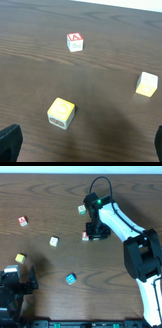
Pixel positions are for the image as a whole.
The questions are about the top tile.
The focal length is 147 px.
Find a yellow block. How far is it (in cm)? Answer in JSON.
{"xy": [61, 113], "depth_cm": 20.4}
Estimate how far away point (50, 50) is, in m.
0.34
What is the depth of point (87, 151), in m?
0.20
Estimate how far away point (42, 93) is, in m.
0.26
